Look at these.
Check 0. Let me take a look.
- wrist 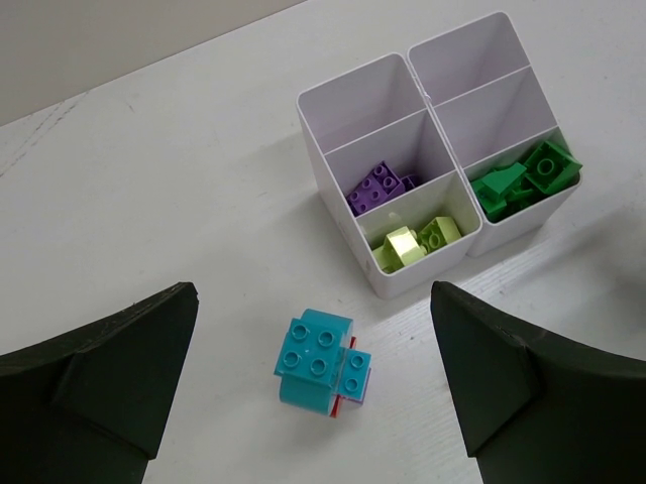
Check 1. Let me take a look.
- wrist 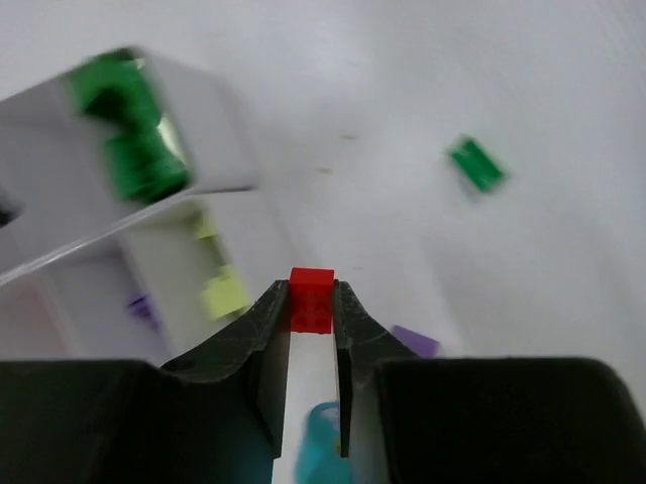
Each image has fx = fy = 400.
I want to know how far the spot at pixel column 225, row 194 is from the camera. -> Its depth is about 260 millimetres.
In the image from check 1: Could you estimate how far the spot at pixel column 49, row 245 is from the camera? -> That's 244 millimetres.
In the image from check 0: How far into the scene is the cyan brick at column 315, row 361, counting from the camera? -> The camera is 222 millimetres from the cyan brick at column 315, row 361.
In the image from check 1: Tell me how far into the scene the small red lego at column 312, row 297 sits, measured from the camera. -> About 136 millimetres from the camera.
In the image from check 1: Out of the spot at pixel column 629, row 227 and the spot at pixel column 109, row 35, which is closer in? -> The spot at pixel column 629, row 227 is nearer.
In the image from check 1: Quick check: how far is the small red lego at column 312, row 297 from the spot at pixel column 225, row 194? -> 149 millimetres
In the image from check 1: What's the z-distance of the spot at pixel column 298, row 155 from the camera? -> About 264 millimetres from the camera.
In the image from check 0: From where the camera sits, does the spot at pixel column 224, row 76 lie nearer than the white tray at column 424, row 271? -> No.
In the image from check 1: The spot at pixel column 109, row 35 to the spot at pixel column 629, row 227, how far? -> roughly 373 millimetres
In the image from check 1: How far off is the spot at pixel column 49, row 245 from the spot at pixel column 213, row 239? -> Estimated: 100 millimetres.
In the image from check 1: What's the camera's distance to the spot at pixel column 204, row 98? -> The depth is 276 millimetres.
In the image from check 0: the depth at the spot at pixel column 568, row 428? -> Depth: 65 millimetres.
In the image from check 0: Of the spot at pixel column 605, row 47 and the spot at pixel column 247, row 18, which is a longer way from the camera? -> The spot at pixel column 247, row 18 is the farther one.
